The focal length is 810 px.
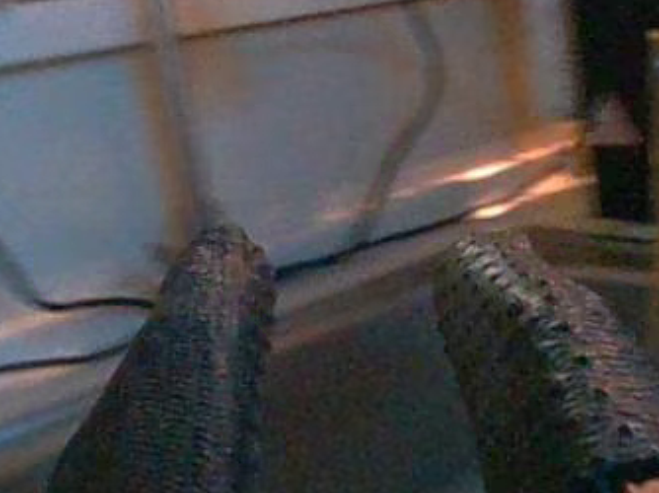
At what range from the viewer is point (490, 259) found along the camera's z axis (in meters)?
0.09

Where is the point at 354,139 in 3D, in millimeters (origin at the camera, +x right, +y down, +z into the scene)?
(19, -86, 639)

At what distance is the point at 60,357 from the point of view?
51.3 centimetres

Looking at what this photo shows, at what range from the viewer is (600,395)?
0.07 m

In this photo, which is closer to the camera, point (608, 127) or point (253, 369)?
point (253, 369)

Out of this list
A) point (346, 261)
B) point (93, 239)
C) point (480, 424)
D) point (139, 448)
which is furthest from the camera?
point (346, 261)

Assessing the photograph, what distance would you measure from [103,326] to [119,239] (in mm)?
59

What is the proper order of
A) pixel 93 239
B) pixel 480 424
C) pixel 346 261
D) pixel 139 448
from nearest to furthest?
pixel 139 448 → pixel 480 424 → pixel 93 239 → pixel 346 261

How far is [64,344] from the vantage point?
0.52 m

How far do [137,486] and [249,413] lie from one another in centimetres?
1.3

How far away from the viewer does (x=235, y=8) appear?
53.8 cm

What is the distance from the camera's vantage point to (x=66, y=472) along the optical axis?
0.219 feet

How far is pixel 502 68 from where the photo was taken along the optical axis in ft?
2.31

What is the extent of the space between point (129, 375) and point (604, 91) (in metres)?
0.57

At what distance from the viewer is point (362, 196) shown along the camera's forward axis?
25.82 inches

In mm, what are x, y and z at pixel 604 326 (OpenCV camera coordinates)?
(26, 7, 77)

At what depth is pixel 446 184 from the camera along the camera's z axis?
0.70 meters

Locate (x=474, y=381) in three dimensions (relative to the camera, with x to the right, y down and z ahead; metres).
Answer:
(0.016, 0.015, 0.089)

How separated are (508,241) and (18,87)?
0.45 metres

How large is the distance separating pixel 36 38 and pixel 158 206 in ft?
0.44

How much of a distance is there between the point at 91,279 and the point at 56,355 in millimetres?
54

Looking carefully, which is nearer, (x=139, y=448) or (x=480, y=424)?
(x=139, y=448)
